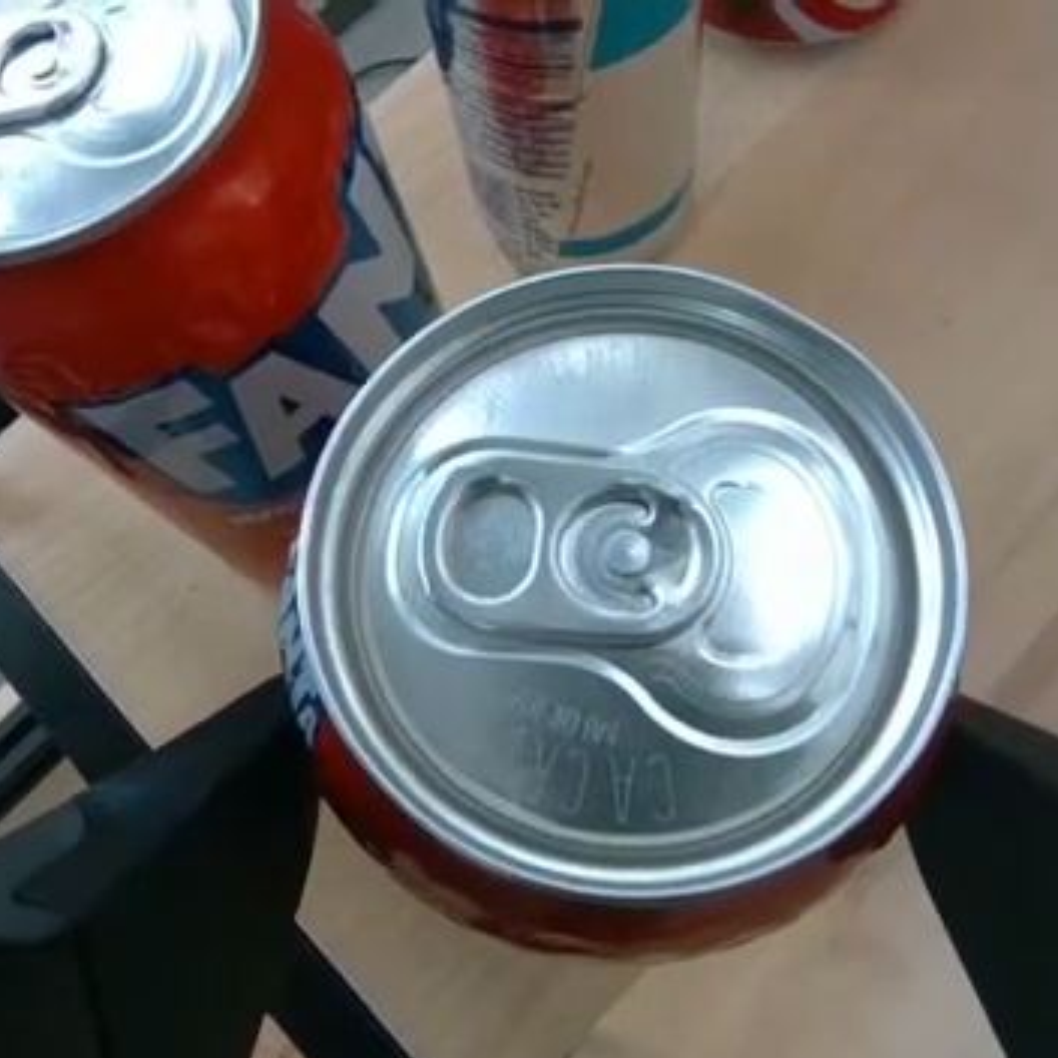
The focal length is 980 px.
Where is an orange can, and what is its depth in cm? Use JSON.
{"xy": [635, 602], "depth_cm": 8.5}
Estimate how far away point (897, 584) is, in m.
0.086
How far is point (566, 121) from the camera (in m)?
0.180
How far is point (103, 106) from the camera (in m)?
0.108
